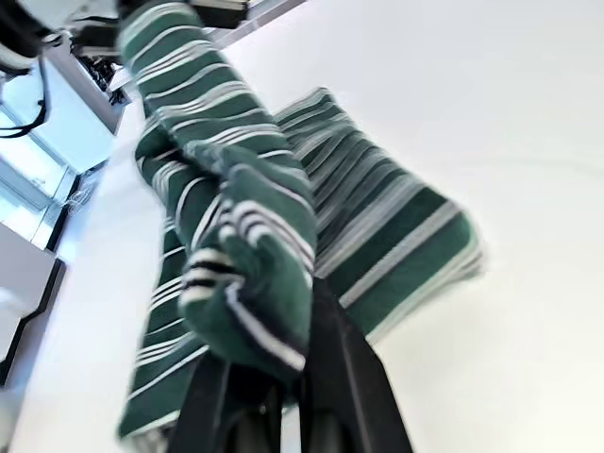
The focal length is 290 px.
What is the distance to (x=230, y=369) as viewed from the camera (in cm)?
6.2

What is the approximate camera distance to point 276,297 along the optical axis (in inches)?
2.50

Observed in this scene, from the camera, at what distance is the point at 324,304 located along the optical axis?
0.231 ft

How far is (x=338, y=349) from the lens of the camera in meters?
0.06

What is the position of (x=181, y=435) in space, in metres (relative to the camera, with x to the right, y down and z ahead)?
(-0.022, 0.036, 0.055)

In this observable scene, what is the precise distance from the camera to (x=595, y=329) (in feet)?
0.37

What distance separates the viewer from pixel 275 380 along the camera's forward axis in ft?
0.21

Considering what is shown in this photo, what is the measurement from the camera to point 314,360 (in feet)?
0.20

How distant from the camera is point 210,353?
69 millimetres

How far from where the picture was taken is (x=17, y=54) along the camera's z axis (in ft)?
0.68
